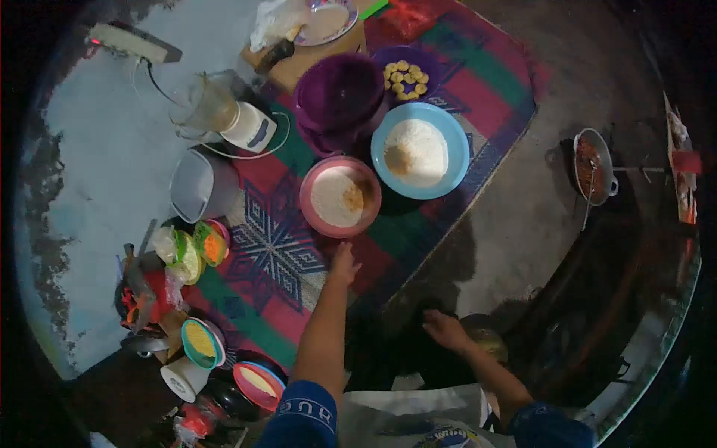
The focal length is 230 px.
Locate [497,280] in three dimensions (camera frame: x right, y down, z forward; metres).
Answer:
(0.511, 0.221, 0.776)

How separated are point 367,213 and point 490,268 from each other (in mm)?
508

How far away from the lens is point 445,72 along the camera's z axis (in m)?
0.689

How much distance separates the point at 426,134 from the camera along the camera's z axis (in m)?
0.670

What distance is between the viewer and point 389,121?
0.657m

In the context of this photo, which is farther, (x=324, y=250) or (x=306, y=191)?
(x=324, y=250)

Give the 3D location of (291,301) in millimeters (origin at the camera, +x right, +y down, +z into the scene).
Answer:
(-287, 295, 814)

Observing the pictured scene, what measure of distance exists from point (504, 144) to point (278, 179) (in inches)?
33.01

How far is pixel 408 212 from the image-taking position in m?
0.727

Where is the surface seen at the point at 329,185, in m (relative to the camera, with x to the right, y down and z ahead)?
(-0.115, -0.120, 0.701)

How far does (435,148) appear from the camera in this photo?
677mm

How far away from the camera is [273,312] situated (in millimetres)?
821

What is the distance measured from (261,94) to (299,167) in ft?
1.172

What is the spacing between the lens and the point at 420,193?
68.4 cm

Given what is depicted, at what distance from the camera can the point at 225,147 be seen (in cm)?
68.9

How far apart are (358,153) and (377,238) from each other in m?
0.278

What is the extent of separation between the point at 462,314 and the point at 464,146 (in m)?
0.620

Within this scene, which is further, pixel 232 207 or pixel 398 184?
pixel 232 207

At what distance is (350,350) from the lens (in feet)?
2.621

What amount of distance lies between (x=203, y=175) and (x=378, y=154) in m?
0.581

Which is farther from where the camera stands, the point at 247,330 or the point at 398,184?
the point at 247,330
